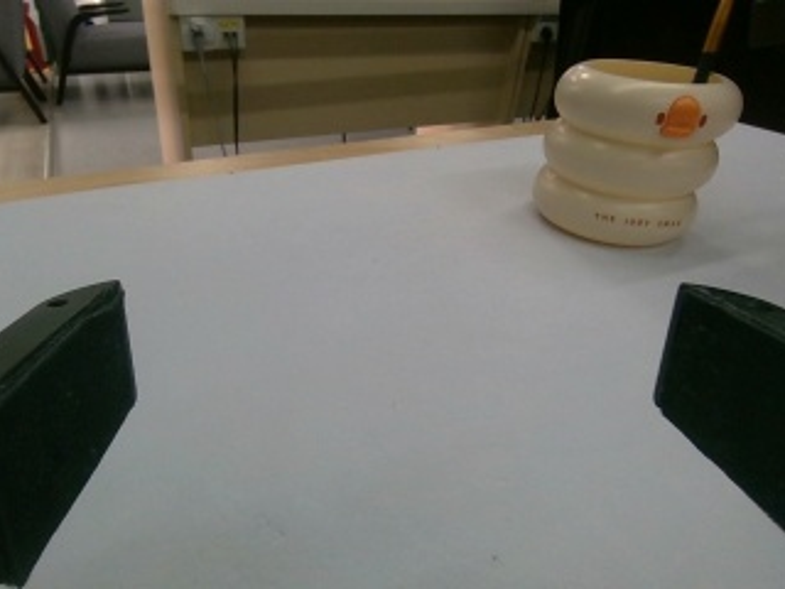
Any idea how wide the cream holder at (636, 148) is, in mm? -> 100 millimetres.
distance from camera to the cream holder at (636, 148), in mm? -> 300 millimetres.
